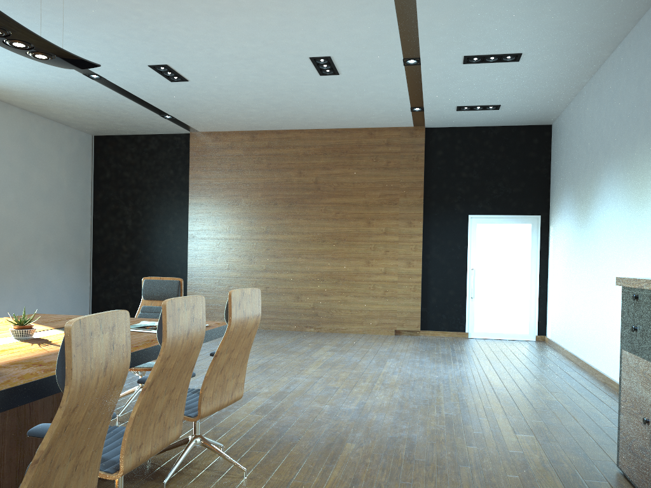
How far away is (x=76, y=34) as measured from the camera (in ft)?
20.2

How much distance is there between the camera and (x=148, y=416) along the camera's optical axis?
2427 millimetres

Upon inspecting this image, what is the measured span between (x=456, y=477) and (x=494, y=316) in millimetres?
6800

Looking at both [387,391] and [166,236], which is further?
[166,236]

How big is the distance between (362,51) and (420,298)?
15.7 feet

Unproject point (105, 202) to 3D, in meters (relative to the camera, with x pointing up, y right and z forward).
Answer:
(1.35, -4.39, 11.23)

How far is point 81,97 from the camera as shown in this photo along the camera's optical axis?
8.58 meters

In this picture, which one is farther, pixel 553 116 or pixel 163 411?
pixel 553 116

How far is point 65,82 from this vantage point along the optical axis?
7.87 m

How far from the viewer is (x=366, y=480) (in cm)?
333

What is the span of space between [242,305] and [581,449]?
8.62ft

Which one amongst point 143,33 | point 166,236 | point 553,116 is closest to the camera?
point 143,33

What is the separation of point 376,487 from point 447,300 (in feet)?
23.0

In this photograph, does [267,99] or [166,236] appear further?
[166,236]

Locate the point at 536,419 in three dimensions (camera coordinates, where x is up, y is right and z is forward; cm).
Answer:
(-126, 178, 474)

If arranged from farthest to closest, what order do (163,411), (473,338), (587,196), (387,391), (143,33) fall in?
(473,338) > (587,196) > (143,33) > (387,391) > (163,411)

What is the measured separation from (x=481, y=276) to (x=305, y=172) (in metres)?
3.67

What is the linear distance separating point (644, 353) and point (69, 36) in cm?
631

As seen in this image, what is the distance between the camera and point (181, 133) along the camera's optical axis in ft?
35.7

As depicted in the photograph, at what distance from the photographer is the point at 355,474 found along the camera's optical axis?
343 cm

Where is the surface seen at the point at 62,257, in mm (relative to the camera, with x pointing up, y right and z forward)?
(241, -4873, 10439)

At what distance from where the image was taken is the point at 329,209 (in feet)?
33.7

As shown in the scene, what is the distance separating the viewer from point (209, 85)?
25.7 ft
